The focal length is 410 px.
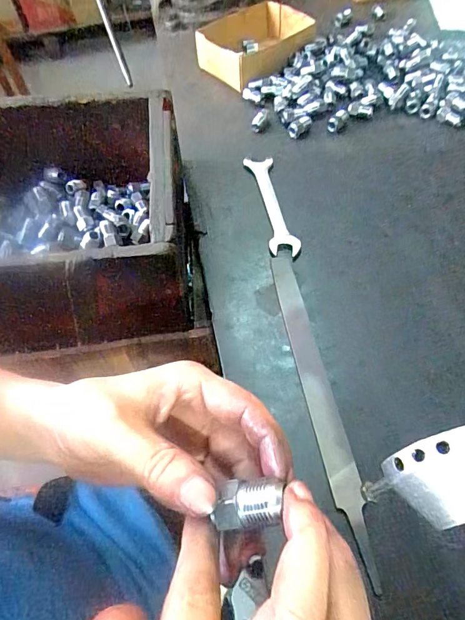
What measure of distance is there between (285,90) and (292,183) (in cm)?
19.2

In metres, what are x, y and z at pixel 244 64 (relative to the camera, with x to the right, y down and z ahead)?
(0.019, -0.384, 0.647)

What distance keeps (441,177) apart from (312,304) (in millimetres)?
265

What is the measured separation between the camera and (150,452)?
0.176 meters

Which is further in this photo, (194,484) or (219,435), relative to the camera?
(219,435)

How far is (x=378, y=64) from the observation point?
2.111 feet

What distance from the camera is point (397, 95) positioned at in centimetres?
59.7

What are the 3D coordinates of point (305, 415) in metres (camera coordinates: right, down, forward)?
(0.062, 0.090, 0.355)

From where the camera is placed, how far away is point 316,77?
0.621 m

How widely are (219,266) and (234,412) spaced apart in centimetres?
28.6

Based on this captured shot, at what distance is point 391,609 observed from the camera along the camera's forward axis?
27.6 centimetres

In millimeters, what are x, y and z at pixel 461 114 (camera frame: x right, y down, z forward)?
(312, -266, 565)

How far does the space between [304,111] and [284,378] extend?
0.411m

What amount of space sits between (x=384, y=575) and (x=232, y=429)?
184mm

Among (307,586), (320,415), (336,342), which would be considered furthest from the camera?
(336,342)

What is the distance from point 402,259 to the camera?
0.450 meters

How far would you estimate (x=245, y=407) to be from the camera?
0.640ft

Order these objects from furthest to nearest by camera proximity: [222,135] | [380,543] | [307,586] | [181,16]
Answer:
[181,16]
[222,135]
[380,543]
[307,586]

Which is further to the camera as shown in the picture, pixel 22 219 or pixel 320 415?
pixel 22 219

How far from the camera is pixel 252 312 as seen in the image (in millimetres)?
419

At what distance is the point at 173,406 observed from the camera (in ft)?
0.674

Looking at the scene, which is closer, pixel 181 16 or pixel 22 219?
pixel 22 219

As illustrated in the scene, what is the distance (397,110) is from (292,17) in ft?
0.844
